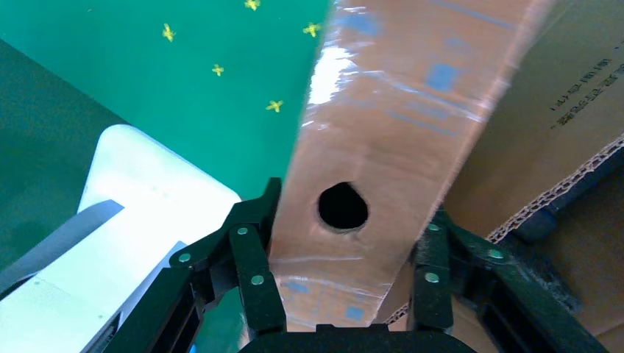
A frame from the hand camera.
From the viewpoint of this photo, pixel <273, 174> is 16 inches away.
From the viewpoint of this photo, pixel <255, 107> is 15 inches away.
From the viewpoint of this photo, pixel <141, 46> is 14 inches away.
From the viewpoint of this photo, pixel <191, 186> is 18 inches away.
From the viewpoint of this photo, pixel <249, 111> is 15 inches away.
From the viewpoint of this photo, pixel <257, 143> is 16 inches away.
